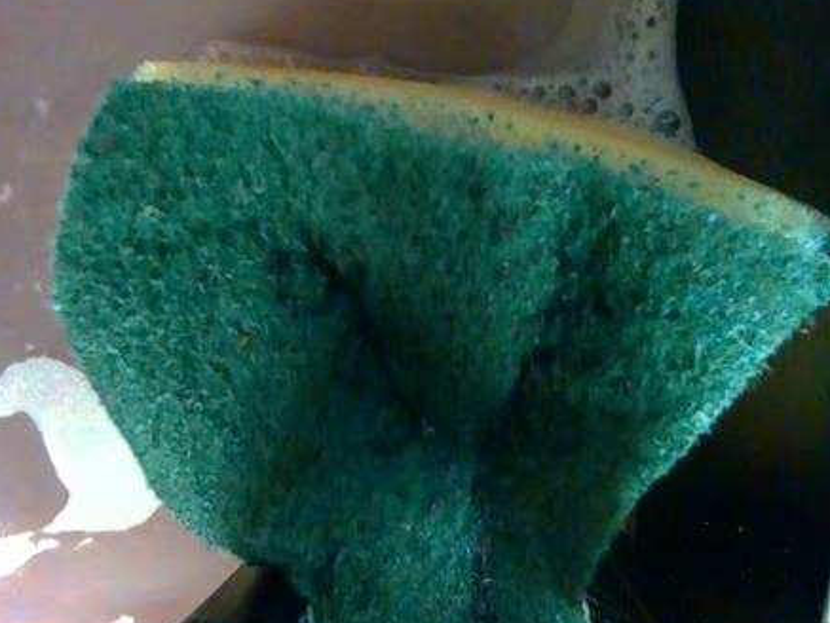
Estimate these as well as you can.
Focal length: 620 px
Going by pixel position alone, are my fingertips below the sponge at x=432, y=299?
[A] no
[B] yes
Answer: B
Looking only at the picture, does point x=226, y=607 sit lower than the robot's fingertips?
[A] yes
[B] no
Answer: A
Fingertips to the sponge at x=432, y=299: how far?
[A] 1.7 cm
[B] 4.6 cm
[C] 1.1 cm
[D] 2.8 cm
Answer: B
